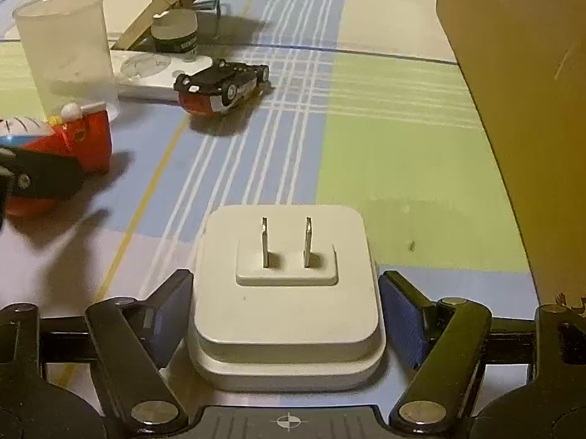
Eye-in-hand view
Does the black toy car fall short of being as close to the camera as the white plug adapter?
[A] yes
[B] no
A
Would the camera flash's light be weaker by the time it reached the white plug adapter than at the black toy car?
[A] no
[B] yes
A
